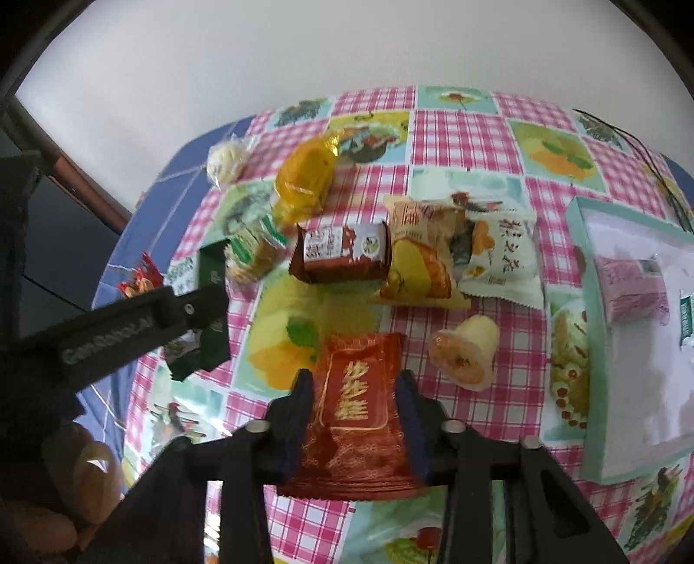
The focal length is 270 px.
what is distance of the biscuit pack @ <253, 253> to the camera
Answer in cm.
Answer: About 22.1 centimetres.
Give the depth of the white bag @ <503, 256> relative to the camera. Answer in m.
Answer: About 0.168 metres.
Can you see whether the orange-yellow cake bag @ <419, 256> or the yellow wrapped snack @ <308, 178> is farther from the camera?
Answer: That's the yellow wrapped snack.
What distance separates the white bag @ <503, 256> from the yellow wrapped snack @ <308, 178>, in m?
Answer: They're about 0.177 metres apart.
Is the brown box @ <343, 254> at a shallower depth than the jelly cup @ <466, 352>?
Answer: No
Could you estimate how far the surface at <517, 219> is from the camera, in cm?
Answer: Looks like 17.5 centimetres.
